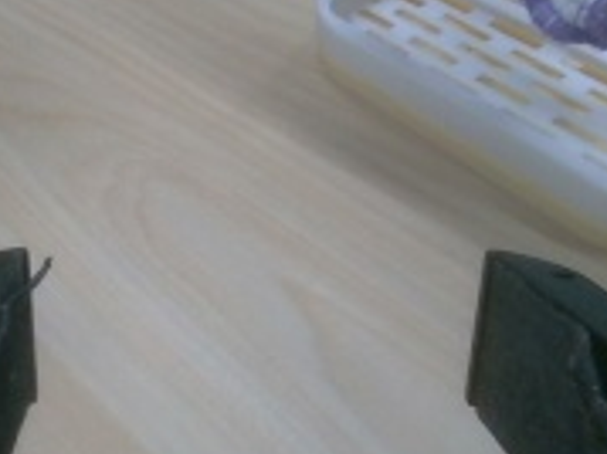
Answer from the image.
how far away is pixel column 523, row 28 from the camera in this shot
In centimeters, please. 29.7cm
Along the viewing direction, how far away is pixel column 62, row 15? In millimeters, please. 337mm
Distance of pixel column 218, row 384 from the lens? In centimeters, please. 22.3cm
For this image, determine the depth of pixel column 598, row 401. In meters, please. 0.080m
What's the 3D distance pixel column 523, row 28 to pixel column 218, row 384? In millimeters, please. 180mm
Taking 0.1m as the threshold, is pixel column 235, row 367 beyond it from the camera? yes
